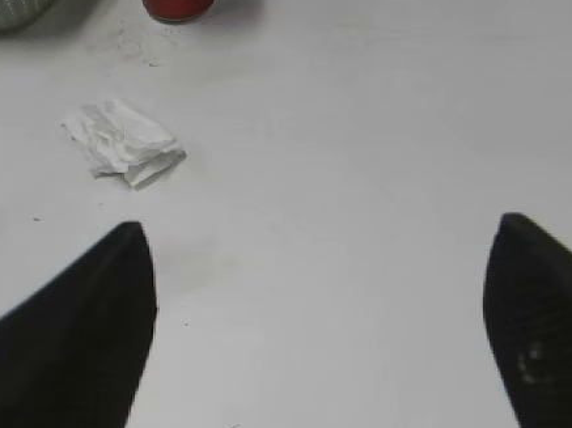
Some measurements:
Query: I need to know whether the small wad is less than 0.4 meters from the hand's fingertips. True or false?
Result: True.
